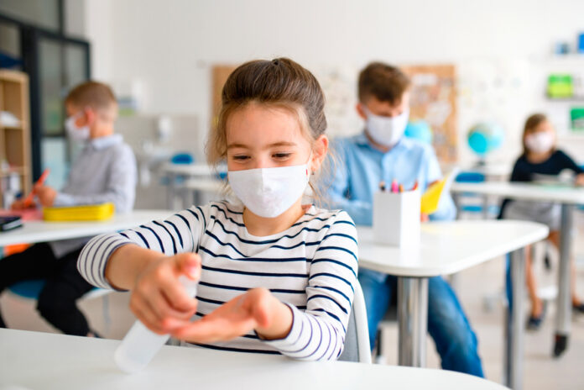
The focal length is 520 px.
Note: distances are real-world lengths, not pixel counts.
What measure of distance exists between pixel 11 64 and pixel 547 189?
4.33 m

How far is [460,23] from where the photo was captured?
19.5 ft

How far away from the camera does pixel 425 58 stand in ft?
19.9

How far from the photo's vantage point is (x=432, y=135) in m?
6.09

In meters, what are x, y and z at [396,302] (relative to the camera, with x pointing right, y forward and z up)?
(0.32, 1.57, -0.32)

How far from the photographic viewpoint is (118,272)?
77 centimetres

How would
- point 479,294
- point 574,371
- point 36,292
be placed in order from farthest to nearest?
point 479,294 > point 574,371 > point 36,292

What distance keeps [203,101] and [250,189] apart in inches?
238

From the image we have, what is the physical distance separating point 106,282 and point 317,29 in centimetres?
599

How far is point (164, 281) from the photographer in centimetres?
56

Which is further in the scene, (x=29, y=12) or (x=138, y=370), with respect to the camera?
(x=29, y=12)

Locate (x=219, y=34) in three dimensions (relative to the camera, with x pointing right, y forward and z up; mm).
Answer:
(-927, 6656, 2041)

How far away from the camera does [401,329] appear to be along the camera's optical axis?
1260 mm

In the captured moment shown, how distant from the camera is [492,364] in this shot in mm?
2264

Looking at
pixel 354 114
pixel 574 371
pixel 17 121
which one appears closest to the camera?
pixel 574 371

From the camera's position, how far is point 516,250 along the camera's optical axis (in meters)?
1.66

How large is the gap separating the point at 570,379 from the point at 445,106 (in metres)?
4.36

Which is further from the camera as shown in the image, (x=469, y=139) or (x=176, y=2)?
(x=176, y=2)

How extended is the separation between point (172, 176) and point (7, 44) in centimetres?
214

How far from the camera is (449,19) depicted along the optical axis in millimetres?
5969

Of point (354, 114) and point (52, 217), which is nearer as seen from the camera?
point (52, 217)

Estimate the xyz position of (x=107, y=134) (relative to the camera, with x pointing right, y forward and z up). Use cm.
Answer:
(-80, 227, 27)

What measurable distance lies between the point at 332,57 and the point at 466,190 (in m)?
3.81
